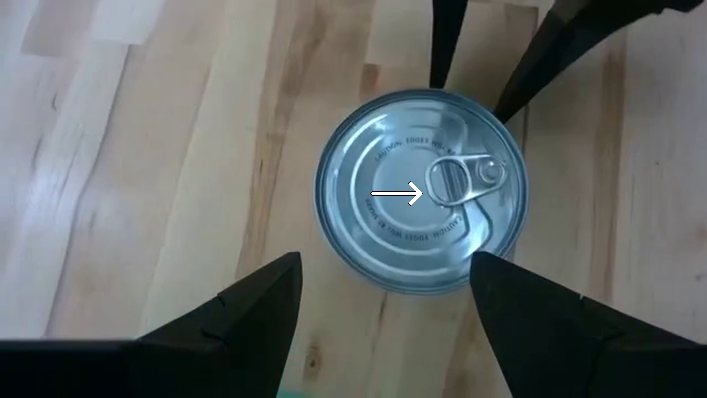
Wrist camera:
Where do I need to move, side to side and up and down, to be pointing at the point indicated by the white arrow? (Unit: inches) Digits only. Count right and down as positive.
(0.6, -0.4)

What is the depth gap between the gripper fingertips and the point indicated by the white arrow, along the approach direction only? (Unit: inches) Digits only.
1.5

